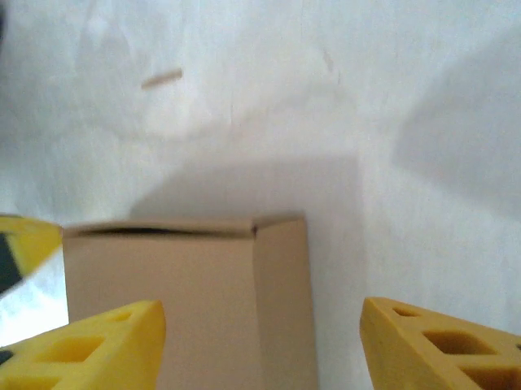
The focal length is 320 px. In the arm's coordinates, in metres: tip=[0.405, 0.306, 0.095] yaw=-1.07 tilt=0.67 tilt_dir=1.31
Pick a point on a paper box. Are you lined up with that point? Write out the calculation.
Paper box: pixel (187, 301)
Where the gripper would land if lowered vertically: (339, 262)
Offset right in the image ~ -0.055 m
Offset up in the image ~ -0.012 m
Image right, in the arm's axes = (cos(yaw), sin(yaw)) = (cos(-1.07), sin(-1.07)) = (0.480, -0.877)
Image up, in the arm's axes = (-sin(yaw), cos(yaw)) = (0.877, 0.480)
Move = offset right * image right + offset up * image up = -0.055 * (0.480, -0.877) + (-0.012) * (0.877, 0.480) = (-0.037, 0.042) m
New position = tip + move = (0.405, 0.306) + (-0.037, 0.042) = (0.368, 0.348) m
Distance to move = sqrt((-0.037)**2 + 0.042**2) = 0.056 m
Lined up (within 0.02 m)? 0.056 >= 0.02, so no
